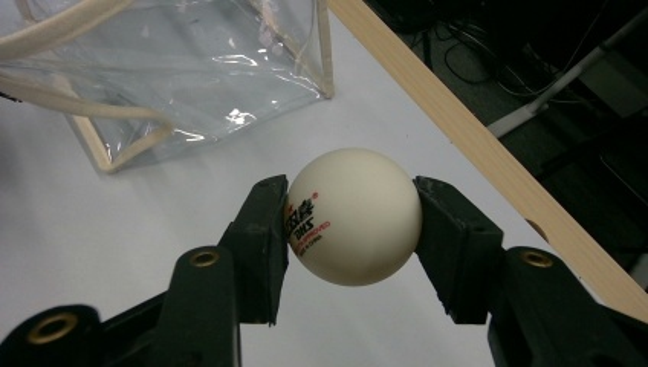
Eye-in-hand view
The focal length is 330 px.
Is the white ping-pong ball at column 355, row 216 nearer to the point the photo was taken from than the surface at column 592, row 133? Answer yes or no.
Yes
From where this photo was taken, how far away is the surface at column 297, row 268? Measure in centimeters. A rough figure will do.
Approximately 28 centimeters
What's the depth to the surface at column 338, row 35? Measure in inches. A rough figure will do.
Approximately 18 inches
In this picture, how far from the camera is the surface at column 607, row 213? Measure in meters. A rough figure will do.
Approximately 1.32 meters
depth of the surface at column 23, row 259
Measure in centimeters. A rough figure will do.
Approximately 24 centimeters
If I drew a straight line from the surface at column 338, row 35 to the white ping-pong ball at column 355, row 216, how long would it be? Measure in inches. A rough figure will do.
Approximately 17 inches
